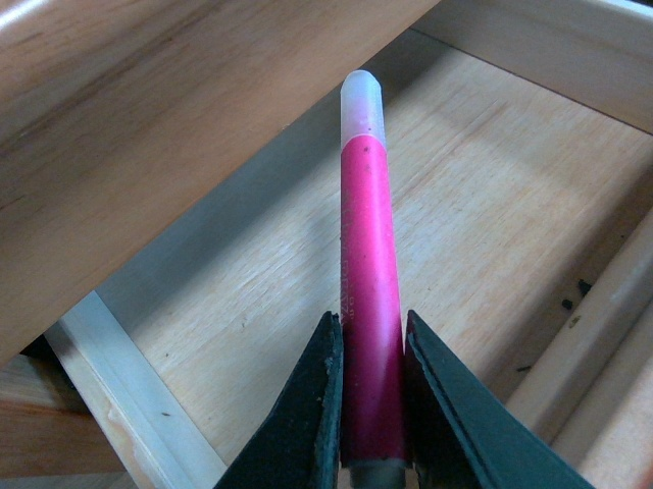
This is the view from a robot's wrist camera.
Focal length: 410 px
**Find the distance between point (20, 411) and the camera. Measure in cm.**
16.5

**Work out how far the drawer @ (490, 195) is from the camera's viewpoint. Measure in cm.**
25.7

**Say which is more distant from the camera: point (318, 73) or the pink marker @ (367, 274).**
point (318, 73)

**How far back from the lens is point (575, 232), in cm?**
23.6

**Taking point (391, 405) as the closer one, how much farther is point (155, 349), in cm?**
15.9

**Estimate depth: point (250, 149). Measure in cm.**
16.8

